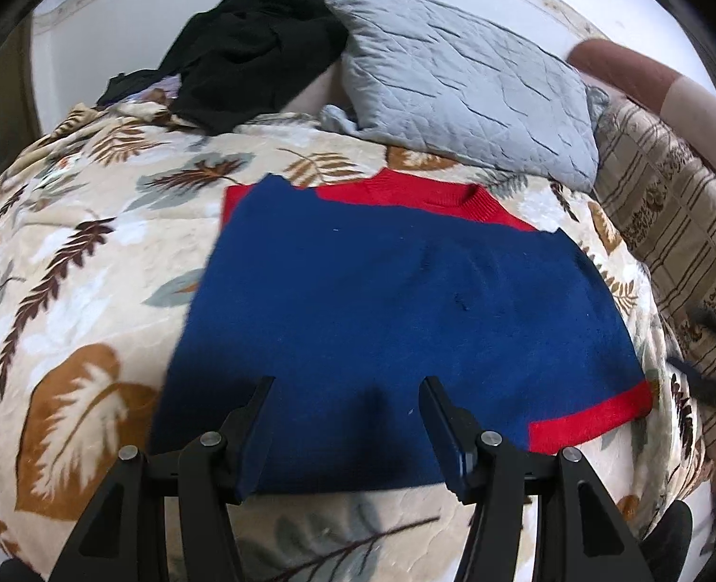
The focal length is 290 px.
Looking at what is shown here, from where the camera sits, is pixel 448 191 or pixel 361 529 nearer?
pixel 361 529

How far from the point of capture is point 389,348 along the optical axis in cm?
16.1

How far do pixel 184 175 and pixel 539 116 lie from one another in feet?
1.891

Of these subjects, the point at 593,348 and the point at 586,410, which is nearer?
the point at 586,410

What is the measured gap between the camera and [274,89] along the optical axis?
15.68 inches

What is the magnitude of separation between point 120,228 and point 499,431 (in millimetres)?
348

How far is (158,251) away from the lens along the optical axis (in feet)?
0.651

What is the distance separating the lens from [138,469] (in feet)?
0.189

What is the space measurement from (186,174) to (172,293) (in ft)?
0.601

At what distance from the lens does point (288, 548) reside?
0.315 feet

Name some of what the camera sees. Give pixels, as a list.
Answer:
- leaf-patterned bed (89,275)

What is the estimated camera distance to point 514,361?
16.8cm

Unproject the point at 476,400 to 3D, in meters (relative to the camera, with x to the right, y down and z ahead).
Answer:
(0.069, 0.062, 0.150)

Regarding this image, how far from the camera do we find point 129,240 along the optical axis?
19.9cm

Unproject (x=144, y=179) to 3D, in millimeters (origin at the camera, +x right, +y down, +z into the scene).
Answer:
(-260, -143, 268)

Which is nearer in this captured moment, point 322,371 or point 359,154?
point 322,371

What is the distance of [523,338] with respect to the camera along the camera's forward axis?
0.594 ft

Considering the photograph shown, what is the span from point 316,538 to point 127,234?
27.9 centimetres
